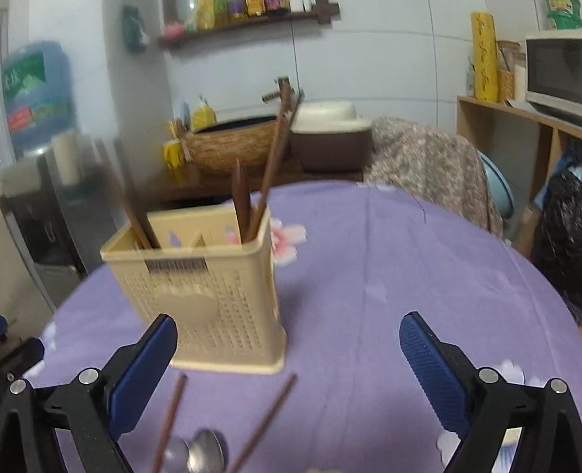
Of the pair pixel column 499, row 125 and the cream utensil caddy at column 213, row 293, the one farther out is pixel column 499, row 125.
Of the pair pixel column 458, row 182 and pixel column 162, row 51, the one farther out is pixel column 162, row 51.
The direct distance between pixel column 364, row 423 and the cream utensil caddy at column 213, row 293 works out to 0.172 metres.
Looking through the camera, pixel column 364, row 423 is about 0.208 metres away.
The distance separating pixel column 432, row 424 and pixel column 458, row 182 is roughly 0.714 metres.
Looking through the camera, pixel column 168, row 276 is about 0.207 metres away.
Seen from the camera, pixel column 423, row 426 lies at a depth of 0.192 metres.
